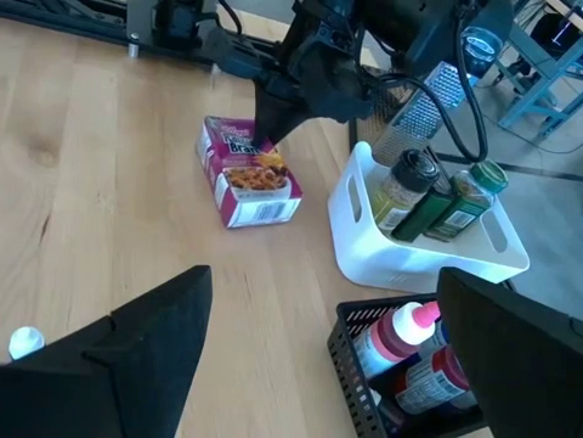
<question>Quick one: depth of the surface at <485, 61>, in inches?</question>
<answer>16.1 in</answer>
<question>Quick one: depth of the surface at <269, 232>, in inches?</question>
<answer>16.0 in</answer>
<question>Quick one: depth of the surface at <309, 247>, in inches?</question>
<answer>16.4 in</answer>
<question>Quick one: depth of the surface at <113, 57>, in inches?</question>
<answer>18.7 in</answer>
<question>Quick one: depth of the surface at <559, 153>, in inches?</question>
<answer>128.8 in</answer>
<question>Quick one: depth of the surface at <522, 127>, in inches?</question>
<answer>131.5 in</answer>
